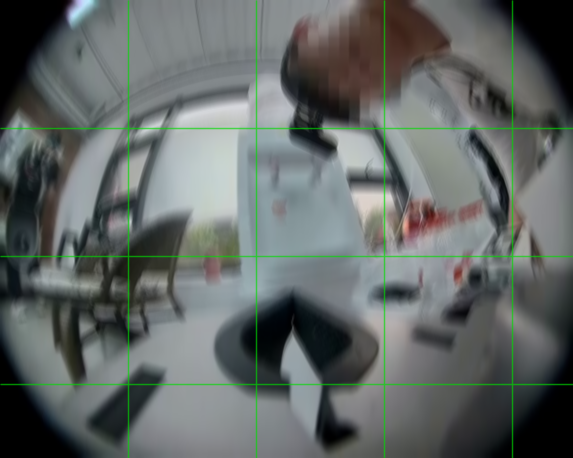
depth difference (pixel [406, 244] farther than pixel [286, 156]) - 557 millimeters.
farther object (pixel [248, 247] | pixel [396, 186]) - Pixel [396, 186].
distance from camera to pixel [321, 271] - 276 millimeters.
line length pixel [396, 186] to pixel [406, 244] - 714 millimeters.
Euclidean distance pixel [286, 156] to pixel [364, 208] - 1141 millimeters.
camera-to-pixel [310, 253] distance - 264 millimeters.
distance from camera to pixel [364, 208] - 1213 millimeters.
